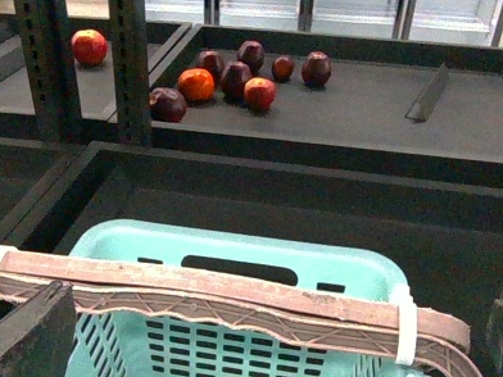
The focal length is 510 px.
Quick check: fingertips to the handle @ (209,293), along the approach axis, how far? Give it in inches.
4.9 inches.

Tell me whether the handle @ (209,293) is left or right of the end effector.
Left.

